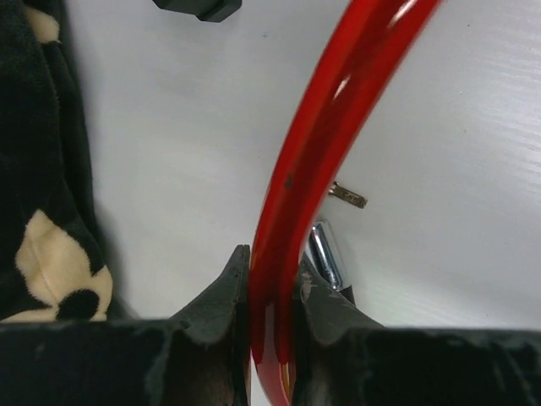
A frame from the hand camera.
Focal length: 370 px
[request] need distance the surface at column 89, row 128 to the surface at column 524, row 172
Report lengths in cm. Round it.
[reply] approx. 27 cm
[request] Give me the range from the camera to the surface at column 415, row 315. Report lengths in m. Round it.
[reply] approx. 0.21 m
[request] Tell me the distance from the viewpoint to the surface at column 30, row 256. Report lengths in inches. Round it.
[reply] approx. 10 in
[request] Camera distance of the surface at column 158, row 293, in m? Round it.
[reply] approx. 0.30 m
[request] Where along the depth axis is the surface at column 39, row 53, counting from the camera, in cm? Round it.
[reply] approx. 21 cm
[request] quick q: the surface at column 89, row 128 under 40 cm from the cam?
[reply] yes
